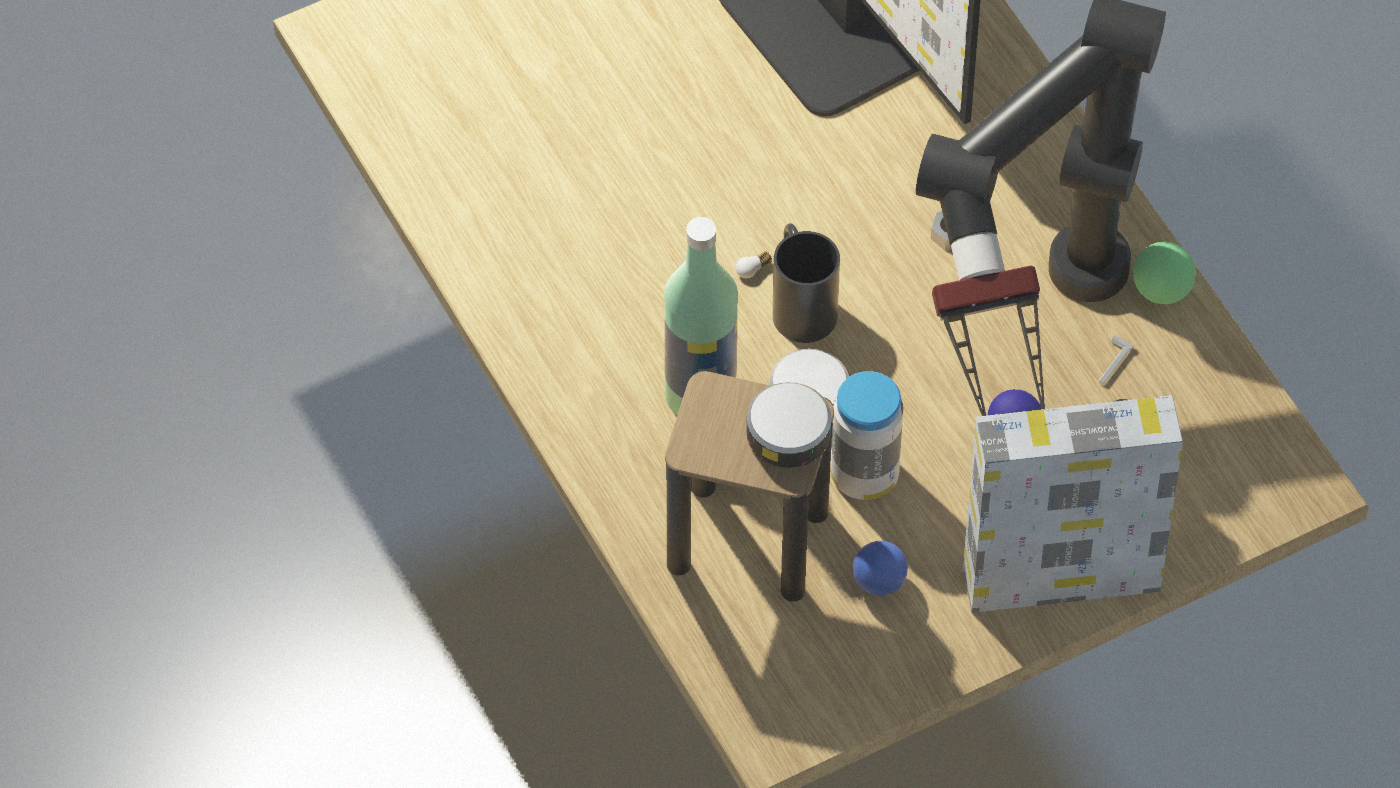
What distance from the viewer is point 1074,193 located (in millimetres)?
5338

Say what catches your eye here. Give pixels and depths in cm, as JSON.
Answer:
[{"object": "box", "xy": [1071, 503], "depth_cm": 507.2}, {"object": "bulb", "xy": [752, 264], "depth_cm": 544.1}]

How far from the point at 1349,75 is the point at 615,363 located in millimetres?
1405

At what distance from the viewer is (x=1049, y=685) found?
5913 mm

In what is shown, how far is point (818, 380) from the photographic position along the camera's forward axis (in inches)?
210.33

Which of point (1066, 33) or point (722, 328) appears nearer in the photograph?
point (722, 328)

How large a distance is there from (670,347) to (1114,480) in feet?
1.680

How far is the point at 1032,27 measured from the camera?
6.442 meters

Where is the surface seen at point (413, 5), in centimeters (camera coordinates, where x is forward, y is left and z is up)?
(565.8, 31.9, 43.3)

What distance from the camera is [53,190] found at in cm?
629.9

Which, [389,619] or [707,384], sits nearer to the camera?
[707,384]

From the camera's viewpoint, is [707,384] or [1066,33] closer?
[707,384]

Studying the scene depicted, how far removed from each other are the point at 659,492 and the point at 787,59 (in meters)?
0.576

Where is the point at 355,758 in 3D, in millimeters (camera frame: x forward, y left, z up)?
(5857, 398, -421)

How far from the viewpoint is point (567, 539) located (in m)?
6.021

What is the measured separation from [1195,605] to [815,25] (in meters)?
0.870

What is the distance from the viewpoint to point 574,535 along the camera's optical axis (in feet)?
19.765

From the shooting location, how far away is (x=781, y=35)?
5624mm
